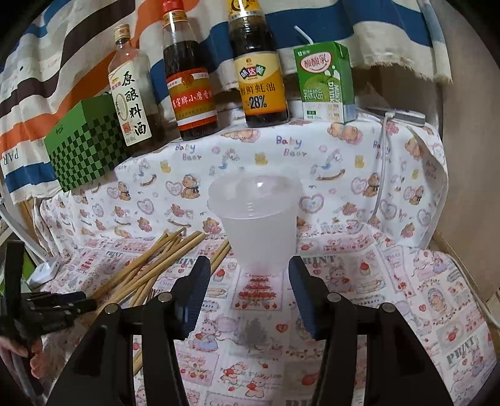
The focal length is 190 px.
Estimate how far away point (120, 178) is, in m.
0.261
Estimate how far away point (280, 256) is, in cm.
20.3
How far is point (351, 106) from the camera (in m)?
0.193
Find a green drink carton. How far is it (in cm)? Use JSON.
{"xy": [323, 64], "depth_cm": 16.8}
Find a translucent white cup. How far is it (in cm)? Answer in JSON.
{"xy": [256, 205], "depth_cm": 16.2}
